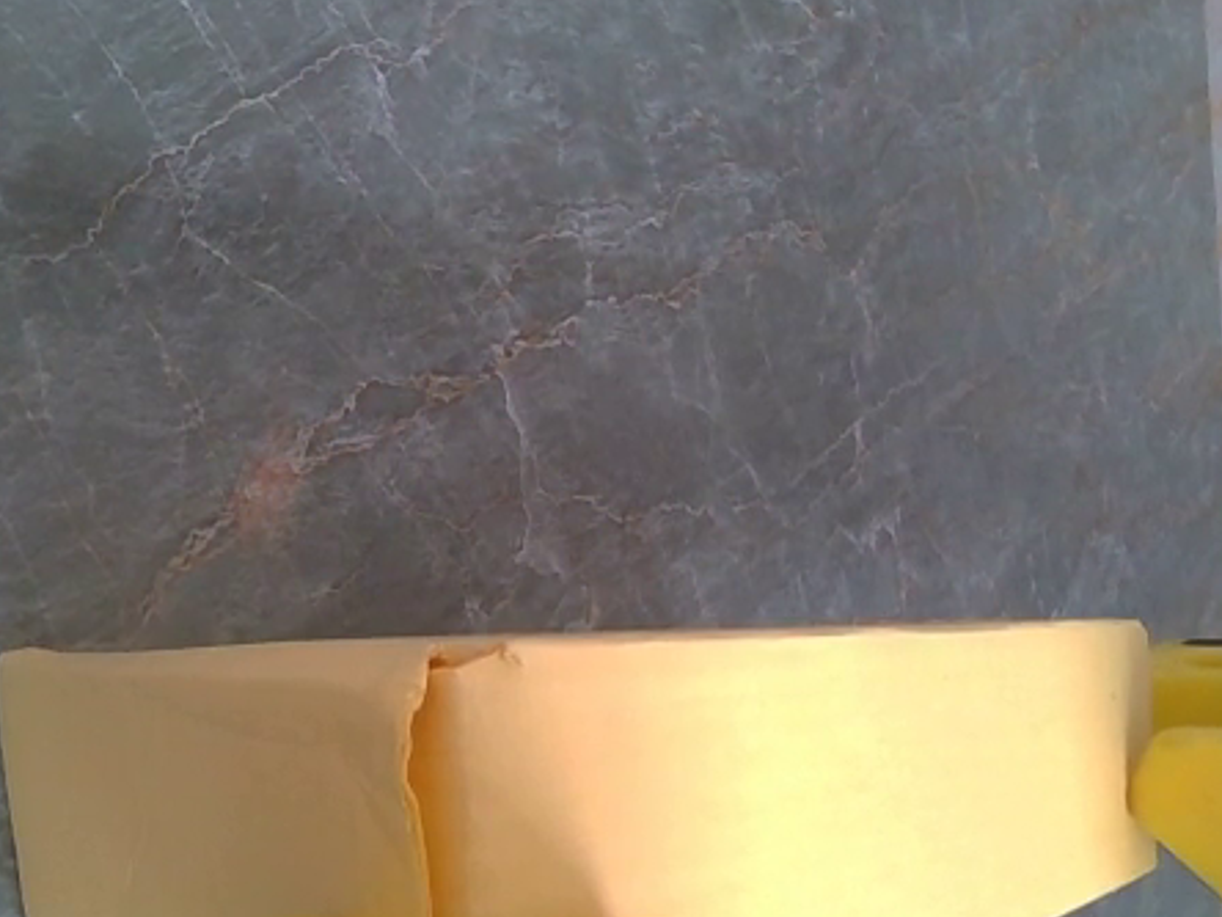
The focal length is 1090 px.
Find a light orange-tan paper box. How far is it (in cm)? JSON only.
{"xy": [865, 805], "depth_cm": 12.4}
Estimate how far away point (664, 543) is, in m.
0.26
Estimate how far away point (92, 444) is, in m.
0.17
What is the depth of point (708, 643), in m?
0.11
